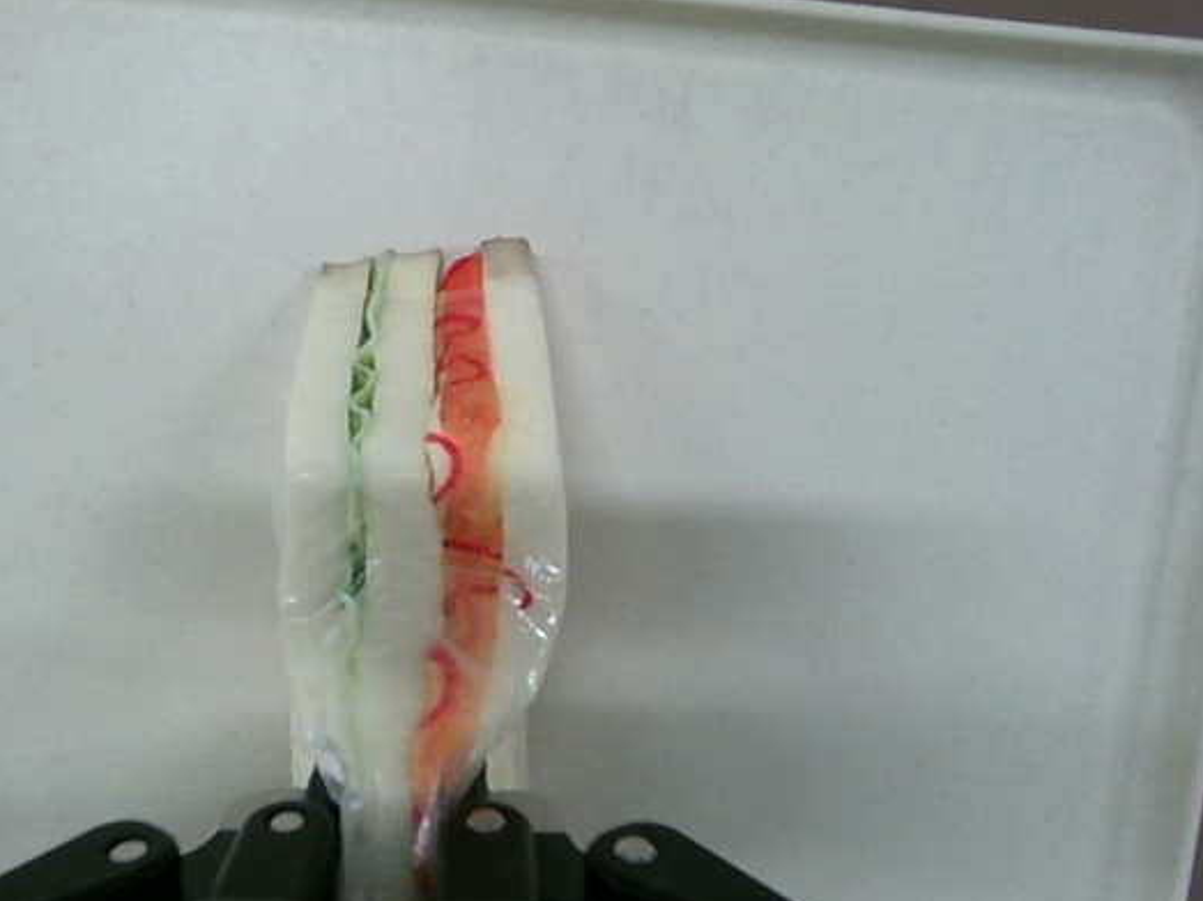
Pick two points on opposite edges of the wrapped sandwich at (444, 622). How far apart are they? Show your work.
Physical size: about 4.4 cm
Edge pixels: (279, 622), (560, 622)
Size in pixels = 560 - 279 = 281 px
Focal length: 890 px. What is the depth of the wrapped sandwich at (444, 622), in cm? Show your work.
Depth = focal length * physical size / size in pixels = 890 * 4.4 / 281 = 13.9 cm
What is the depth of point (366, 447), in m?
0.15
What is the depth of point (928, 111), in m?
0.20
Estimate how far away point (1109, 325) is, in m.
0.21
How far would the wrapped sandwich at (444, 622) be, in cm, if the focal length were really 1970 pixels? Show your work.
Depth = focal length * physical size / size in pixels = 1970 * 4.4 / 281 = 30.8 cm
